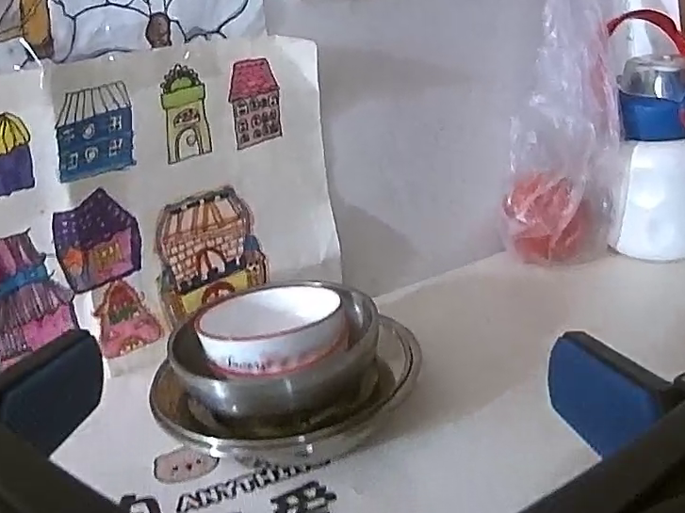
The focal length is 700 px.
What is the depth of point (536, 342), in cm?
45.4
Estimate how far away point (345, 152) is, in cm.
54.2
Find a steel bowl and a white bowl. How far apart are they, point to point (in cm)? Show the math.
Steel bowl: at (299, 392), depth: about 36.7 cm
White bowl: at (247, 336), depth: about 36.9 cm
Gap across the image: about 4.2 cm
Depth gap = 36.9 - 36.7 = 0.2 cm
Distance = sqrt(gap across the image^2 + depth gap^2) = sqrt(4.2^2 + 0.2^2) = 4.2 cm
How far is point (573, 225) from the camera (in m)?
0.53
